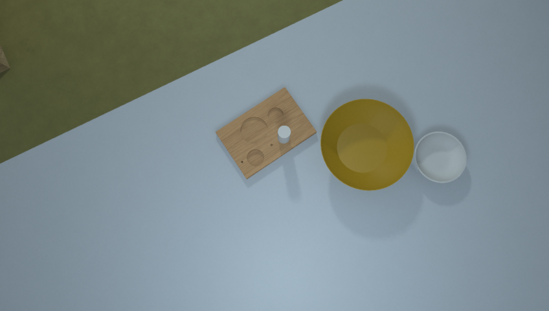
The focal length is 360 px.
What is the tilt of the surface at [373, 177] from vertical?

45 deg

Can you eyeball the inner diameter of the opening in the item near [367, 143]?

17 centimeters

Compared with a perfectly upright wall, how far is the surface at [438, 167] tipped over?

90 deg

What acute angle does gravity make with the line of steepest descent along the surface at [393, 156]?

45 deg

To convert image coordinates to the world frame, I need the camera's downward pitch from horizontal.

81 deg

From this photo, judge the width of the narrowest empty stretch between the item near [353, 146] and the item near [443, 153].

2 centimeters

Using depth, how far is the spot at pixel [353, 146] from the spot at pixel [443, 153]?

18 centimeters

